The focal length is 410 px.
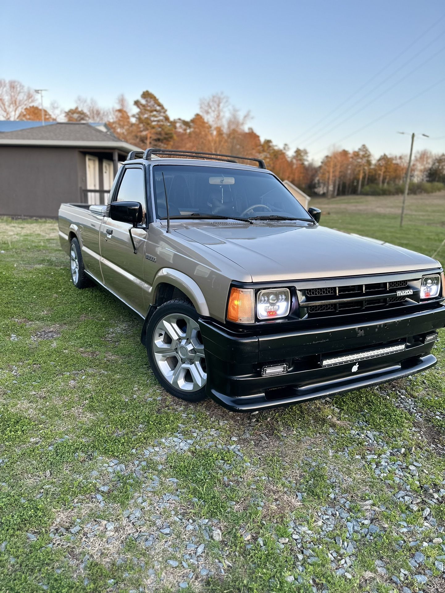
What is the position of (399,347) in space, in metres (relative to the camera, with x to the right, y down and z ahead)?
(1.33, 0.38, 3.07)

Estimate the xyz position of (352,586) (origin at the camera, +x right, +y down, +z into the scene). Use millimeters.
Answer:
(573, 1283, 1810)

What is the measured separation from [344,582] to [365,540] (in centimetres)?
31

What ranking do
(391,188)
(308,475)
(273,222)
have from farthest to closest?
1. (391,188)
2. (273,222)
3. (308,475)

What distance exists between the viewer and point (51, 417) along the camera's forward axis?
2979 mm

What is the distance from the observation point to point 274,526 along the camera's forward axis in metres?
2.12

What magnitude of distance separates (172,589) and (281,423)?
1512 mm

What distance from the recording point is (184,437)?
2832mm

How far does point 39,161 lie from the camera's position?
1803cm

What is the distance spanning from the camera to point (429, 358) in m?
3.38

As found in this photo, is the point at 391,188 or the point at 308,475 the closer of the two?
the point at 308,475

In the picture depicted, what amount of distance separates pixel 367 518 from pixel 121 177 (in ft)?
13.0

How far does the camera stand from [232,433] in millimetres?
2934

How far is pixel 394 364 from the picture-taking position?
3.15 m

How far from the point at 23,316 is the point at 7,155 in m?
15.9

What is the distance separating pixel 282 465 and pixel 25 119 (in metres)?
73.3

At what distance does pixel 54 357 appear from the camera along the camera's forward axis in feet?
13.1

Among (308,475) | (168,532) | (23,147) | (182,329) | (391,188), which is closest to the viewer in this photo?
(168,532)

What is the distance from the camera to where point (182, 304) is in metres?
3.00

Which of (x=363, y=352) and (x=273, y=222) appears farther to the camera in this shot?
(x=273, y=222)

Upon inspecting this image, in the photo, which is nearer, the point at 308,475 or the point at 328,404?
the point at 308,475

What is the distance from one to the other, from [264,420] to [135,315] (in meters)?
1.74

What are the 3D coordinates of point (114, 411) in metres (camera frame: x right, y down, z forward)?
(-0.82, 0.87, 3.10)
